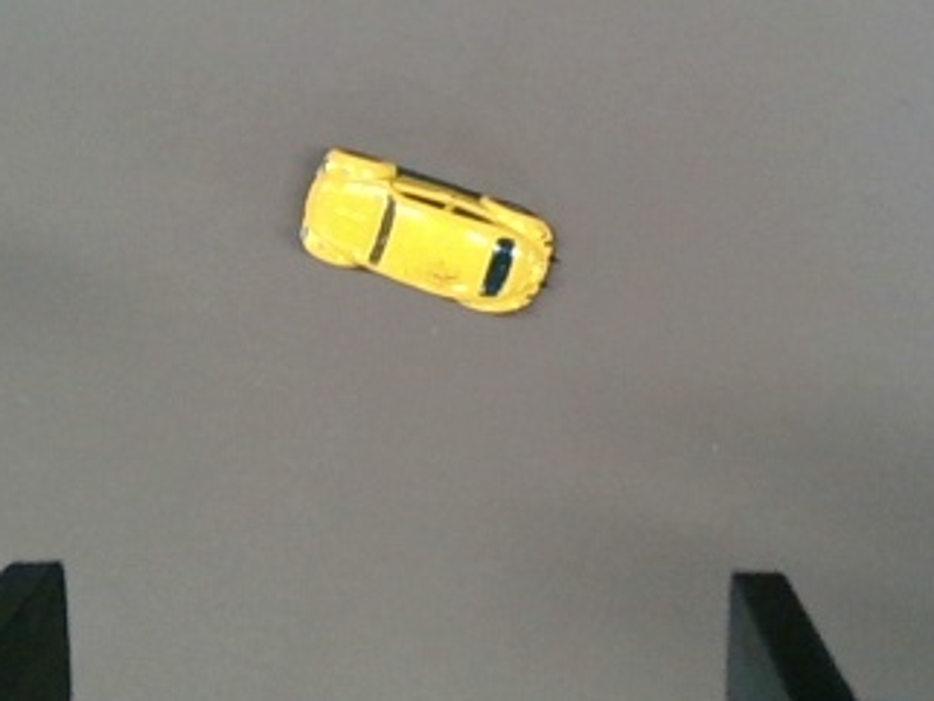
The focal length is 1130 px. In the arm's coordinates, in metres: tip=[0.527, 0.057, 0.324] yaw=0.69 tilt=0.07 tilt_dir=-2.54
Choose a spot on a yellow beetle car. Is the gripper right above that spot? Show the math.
Yellow beetle car: at (464, 245)
Going straight down, the gripper lands at: (501, 247)
Gap right in the image ≈ -0.015 m
Gap up in the image ≈ 0.002 m
Image right, in the arm's axes = (cos(yaw), sin(yaw)) = (cos(0.69), sin(0.69)) = (0.771, 0.637)
Image up, in the arm's axes = (-sin(yaw), cos(yaw)) = (-0.637, 0.771)
Move = gap right * image right + gap up * image up = -0.015 * (0.771, 0.637) + 0.002 * (-0.637, 0.771) = (-0.013, -0.008) m
New position = tip + move = (0.527, 0.057) + (-0.013, -0.008) = (0.514, 0.049) m
Length of the move = sqrt((-0.013)^2 + (-0.008)^2) = 0.015 m
Lined up (within 0.02 m)? 0.015 < 0.02, so yes
